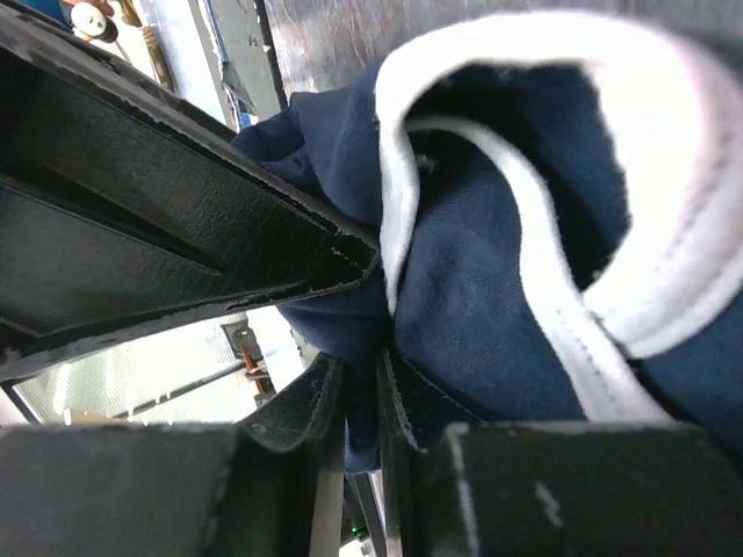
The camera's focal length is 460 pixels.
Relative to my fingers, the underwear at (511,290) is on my right.
